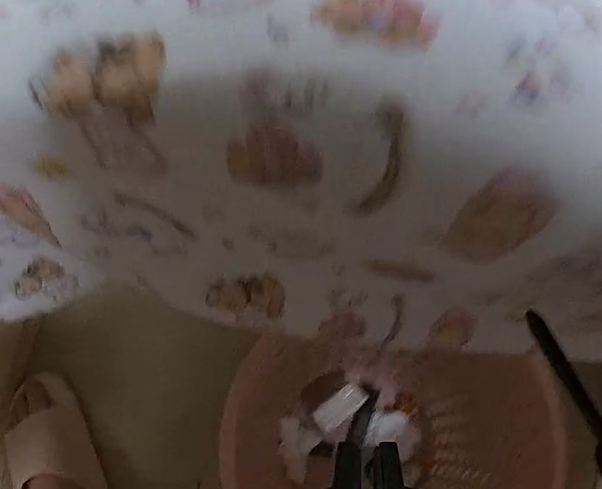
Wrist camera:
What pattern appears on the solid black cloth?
The cloth is white, with colourful prints.
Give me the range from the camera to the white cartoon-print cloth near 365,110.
Roughly 0.094 meters
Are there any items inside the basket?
Yes, there are several items inside the basket.
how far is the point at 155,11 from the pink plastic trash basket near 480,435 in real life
Roughly 0.400 meters
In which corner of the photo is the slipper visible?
The slipper is visible in the lower left corner.
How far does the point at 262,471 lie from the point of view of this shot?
Roughly 0.316 meters
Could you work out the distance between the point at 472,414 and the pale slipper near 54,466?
Roughly 0.422 meters
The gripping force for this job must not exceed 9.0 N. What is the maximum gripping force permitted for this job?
The maximum permitted gripping force is 9.0 N.
